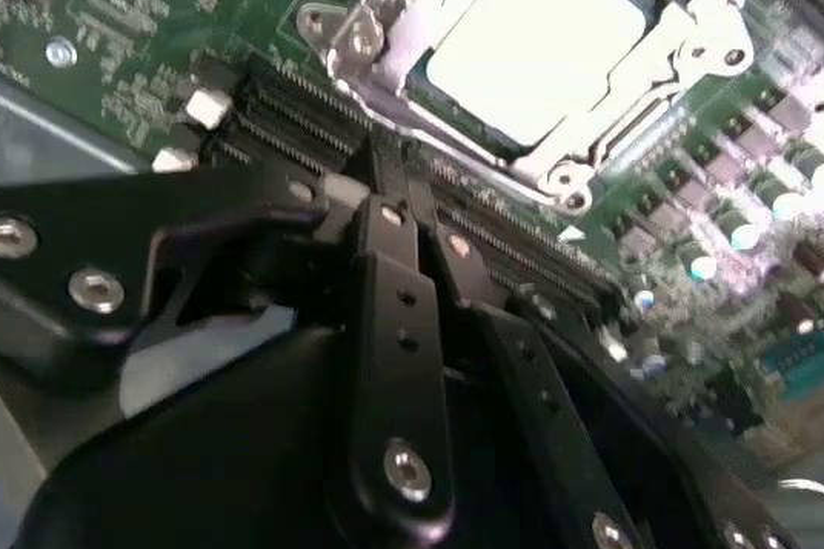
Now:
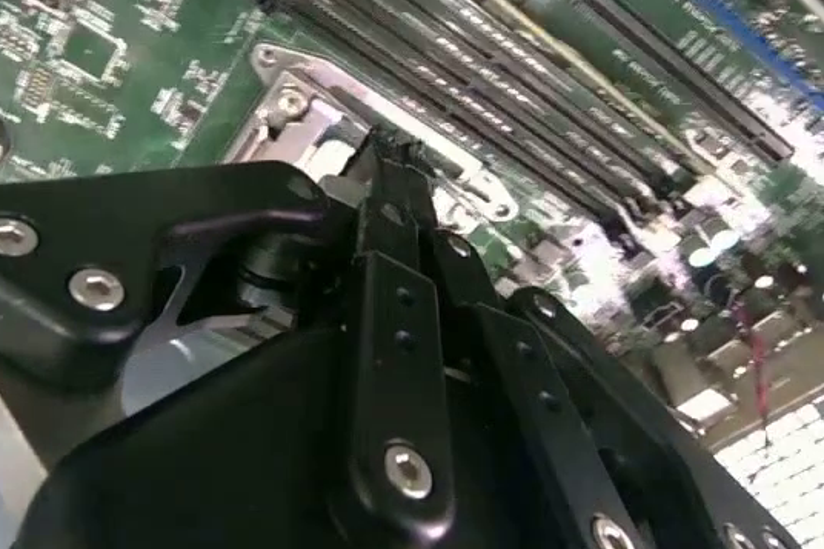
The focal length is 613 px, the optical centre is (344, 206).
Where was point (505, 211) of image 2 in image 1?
[738, 58]
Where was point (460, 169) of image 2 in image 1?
out of view
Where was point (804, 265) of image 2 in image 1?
out of view
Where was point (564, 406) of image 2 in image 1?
on the gripper
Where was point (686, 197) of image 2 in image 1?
out of view
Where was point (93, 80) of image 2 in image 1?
out of view
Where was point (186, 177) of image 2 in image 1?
on the gripper
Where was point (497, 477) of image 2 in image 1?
on the gripper
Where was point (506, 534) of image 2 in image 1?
on the gripper
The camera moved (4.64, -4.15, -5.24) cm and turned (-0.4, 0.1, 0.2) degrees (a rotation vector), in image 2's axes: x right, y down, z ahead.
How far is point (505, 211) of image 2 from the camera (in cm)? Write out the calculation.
Match in image 1: (738, 58)
Lens distortion: small
Without the rotation = (738, 58) rotated by (0.4, -0.1, -0.2) degrees = (737, 52)
Disparity in x = 737 − 505 = 232 px
Pixels from centre = 737 − 344 = 393 px
Depth = (focal length × move right − pixels from centre × move ahead) ÷ disparity = (613 × 4.64 − 393 × (-5.24)) ÷ 232 = (2844.32 − (-2059.32)) ÷ 232 = 4903.64 ÷ 232 = 21.1 cm
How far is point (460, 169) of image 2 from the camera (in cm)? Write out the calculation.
Match in image 1: out of view, so can't triangulate
Depth by eye ≈ 20.0 cm
